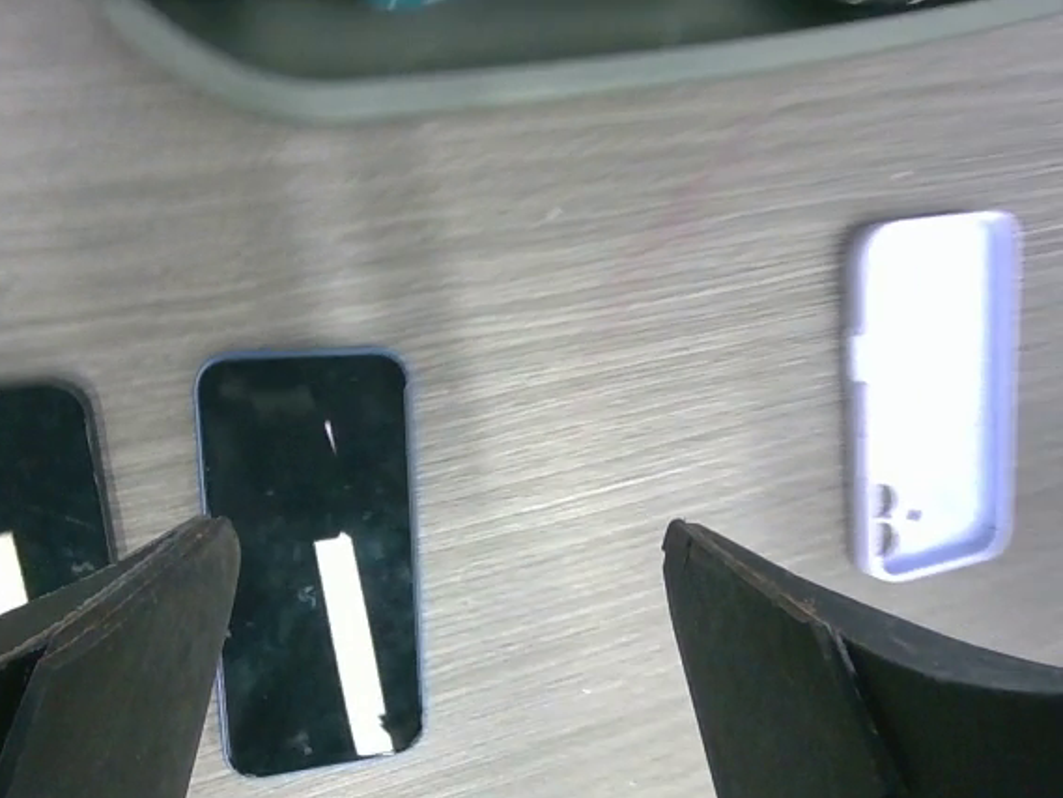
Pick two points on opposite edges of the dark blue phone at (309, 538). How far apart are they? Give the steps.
Physical span ≈ 14.8 cm
Opposite edges: (298, 354), (324, 765)
Apparent span = √((324 − 298)² + (765 − 354)²) = 412 px
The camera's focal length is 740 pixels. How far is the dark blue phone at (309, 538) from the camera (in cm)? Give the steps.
Depth = focal length × physical span / apparent span = 740 × 14.8 / 412 = 26.6 cm
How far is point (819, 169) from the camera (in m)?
0.29
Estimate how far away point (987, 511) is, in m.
0.33
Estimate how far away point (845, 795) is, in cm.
8.2
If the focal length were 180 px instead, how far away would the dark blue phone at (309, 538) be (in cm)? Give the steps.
Depth = focal length × physical span / apparent span = 180 × 14.8 / 412 = 6.5 cm
